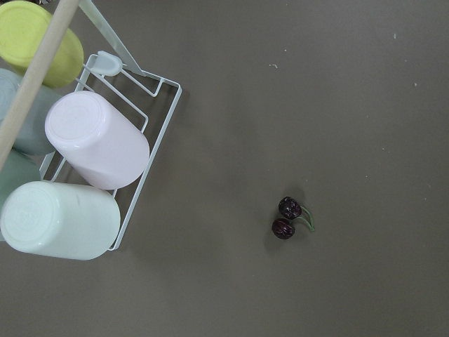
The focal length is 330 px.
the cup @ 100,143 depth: 10.6 inches.
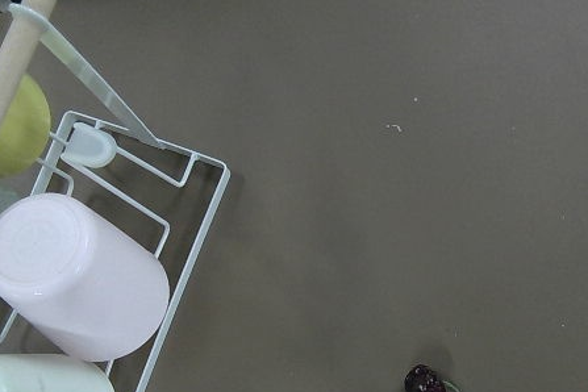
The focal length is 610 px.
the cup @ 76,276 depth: 11.2 inches.
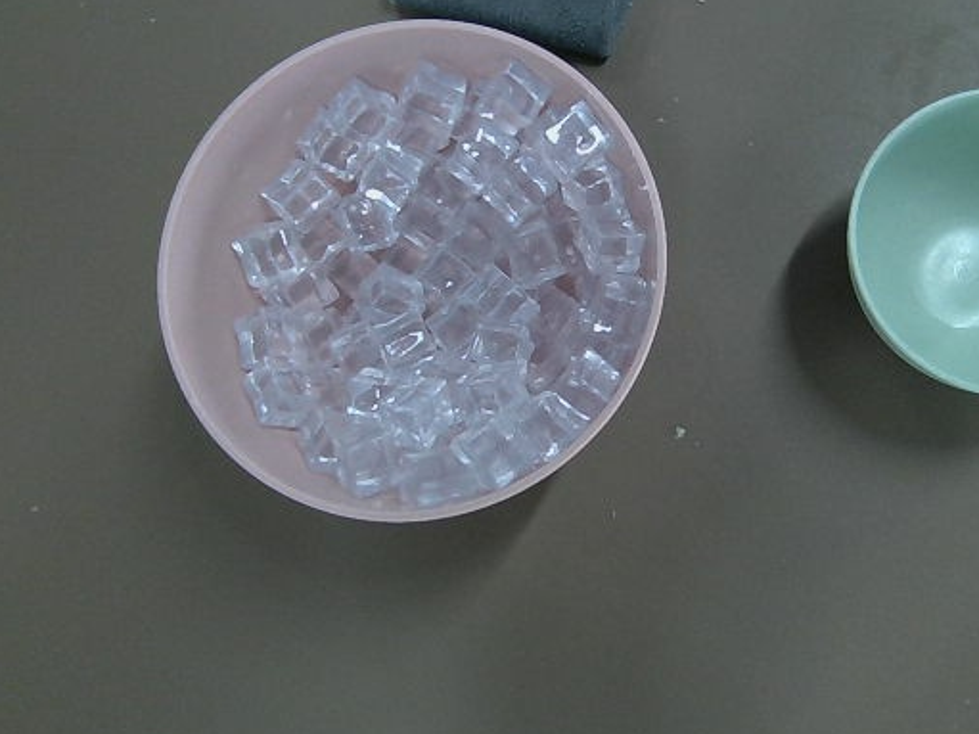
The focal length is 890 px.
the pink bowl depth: 14.3 inches.
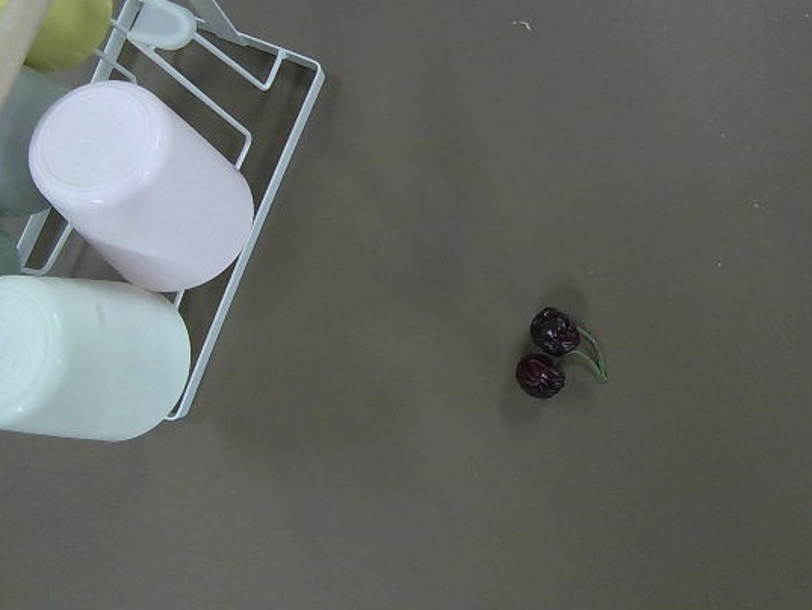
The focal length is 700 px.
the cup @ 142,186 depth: 10.5 inches.
